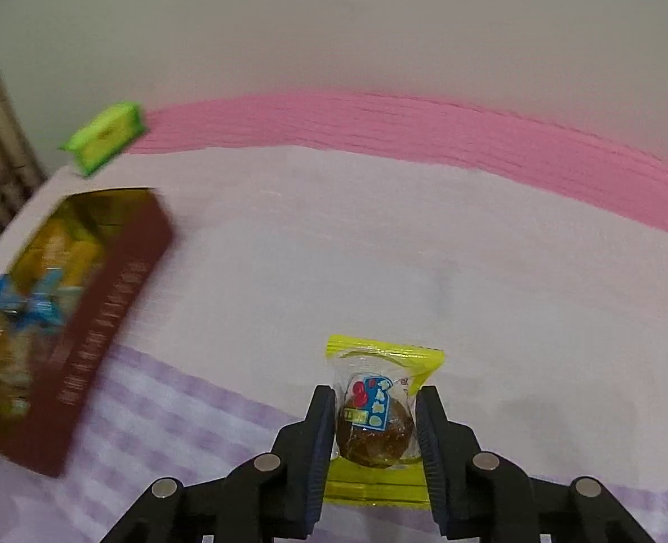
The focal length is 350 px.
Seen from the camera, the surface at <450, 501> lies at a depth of 2.4 inches.
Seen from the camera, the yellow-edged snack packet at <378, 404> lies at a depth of 4.1 inches.
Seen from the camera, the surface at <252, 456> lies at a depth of 6.6 inches.
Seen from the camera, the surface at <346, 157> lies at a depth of 13.3 inches.
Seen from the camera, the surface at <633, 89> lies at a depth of 10.4 inches.
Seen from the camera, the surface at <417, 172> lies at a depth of 12.1 inches.
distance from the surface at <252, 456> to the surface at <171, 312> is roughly 5.0 inches
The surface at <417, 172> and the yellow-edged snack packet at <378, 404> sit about 9.9 inches from each other.
